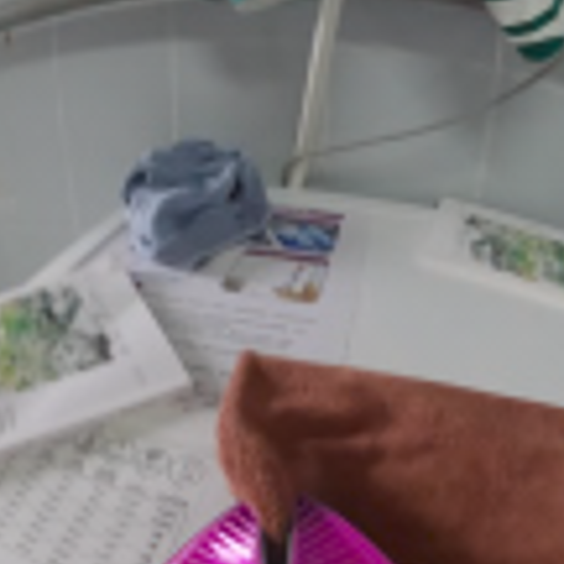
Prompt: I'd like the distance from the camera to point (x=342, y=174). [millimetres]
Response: About 561 mm

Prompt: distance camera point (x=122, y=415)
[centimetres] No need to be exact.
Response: About 24 cm

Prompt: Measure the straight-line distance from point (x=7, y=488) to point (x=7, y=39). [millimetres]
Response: About 698 mm

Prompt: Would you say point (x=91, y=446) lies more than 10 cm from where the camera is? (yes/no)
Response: Yes

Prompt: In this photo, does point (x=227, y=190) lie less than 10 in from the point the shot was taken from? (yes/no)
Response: No

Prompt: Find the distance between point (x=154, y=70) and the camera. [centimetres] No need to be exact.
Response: About 55 cm

